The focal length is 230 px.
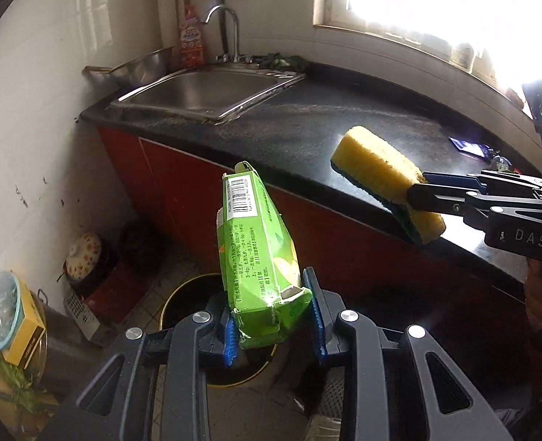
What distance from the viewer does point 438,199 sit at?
112mm

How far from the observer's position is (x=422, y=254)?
0.857 ft

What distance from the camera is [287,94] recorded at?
45.8 centimetres

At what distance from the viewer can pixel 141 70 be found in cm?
52.9

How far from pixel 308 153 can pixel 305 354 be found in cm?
79.0

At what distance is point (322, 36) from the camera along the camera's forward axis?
1.643 ft

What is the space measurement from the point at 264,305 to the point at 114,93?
0.98 m

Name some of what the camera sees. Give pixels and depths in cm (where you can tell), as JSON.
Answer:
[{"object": "red bottle", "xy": [191, 42], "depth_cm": 61.5}, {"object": "blue wrapper", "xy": [466, 145]}, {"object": "round bin", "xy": [183, 303], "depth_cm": 46.3}, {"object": "crumpled green carton", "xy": [257, 244], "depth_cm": 10.4}, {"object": "steel sink", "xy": [205, 90]}]

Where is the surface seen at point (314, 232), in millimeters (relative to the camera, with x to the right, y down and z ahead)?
(74, 20, 377)

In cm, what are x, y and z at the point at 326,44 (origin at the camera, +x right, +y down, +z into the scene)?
(16.9, -53.3, 51.4)

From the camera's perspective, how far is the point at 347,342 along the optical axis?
68 mm

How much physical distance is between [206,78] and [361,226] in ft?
2.22

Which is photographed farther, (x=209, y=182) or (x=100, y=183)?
(x=100, y=183)

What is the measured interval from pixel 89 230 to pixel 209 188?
76.1 centimetres

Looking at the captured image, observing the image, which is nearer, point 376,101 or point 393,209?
point 393,209

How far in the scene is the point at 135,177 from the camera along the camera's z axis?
27.43 inches

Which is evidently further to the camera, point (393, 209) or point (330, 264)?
point (330, 264)

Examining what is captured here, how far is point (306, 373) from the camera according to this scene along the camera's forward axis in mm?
671
